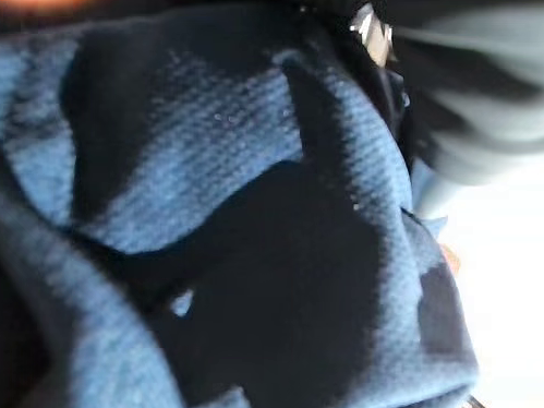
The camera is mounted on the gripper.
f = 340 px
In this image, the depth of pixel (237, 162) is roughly 6.5 cm.
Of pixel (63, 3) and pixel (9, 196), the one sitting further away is pixel (63, 3).
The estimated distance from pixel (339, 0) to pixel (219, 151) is 4.3 cm.
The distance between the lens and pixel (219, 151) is 6.4 cm.
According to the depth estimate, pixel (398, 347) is 6.0 cm from the camera.
